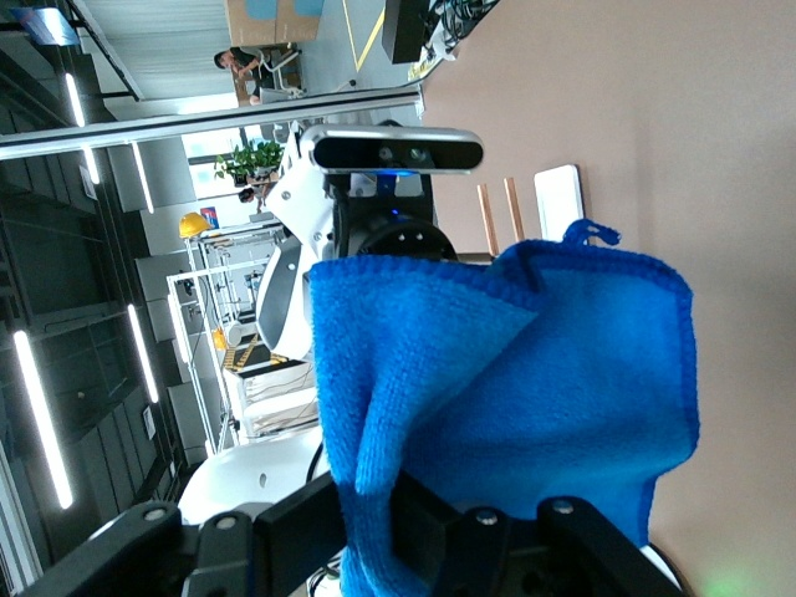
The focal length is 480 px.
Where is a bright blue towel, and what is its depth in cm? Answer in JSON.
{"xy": [529, 378], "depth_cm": 14.3}
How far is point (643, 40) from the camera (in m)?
0.59
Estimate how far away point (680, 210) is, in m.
0.59
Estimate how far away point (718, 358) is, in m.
0.59
